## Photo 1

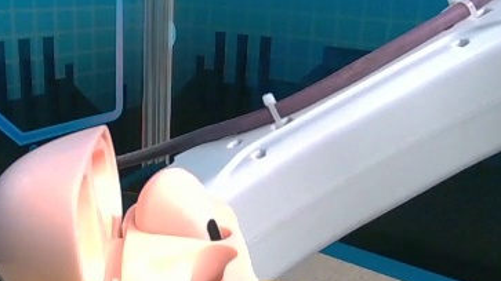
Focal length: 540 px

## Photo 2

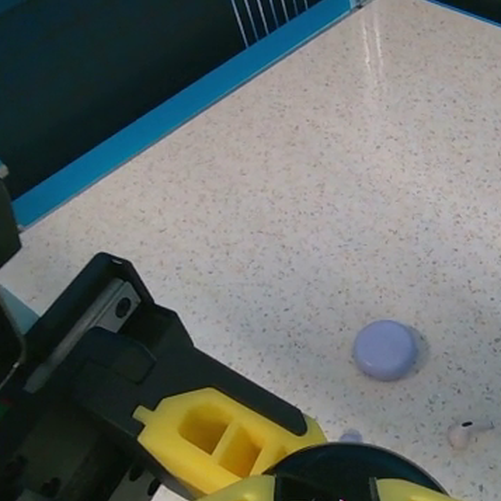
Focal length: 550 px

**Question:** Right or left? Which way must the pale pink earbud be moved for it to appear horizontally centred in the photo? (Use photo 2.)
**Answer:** left

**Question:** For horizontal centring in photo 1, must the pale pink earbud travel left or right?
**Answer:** right

